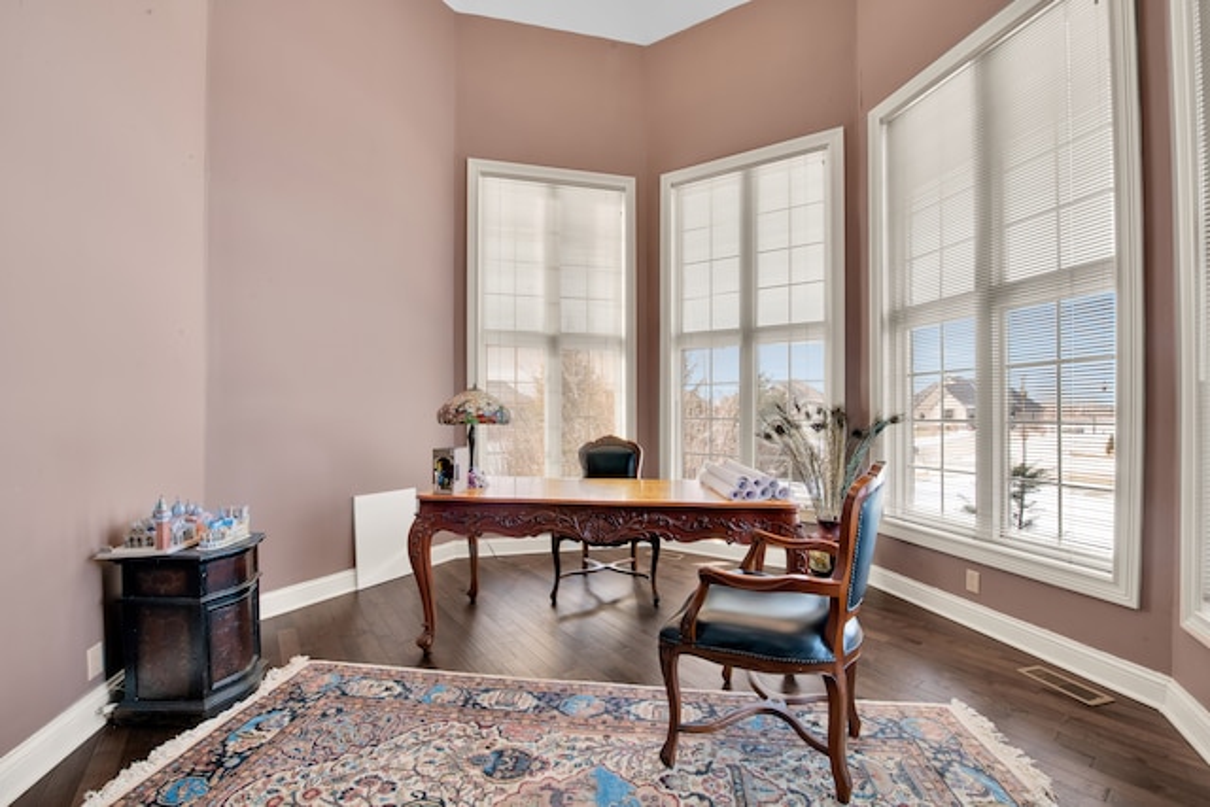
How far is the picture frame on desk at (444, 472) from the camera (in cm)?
277.0
